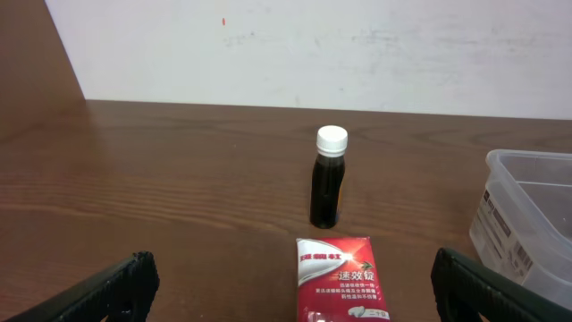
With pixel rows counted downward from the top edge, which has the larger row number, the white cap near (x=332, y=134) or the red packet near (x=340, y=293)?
the red packet
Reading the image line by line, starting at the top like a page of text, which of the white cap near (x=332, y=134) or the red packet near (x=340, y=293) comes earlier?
the white cap
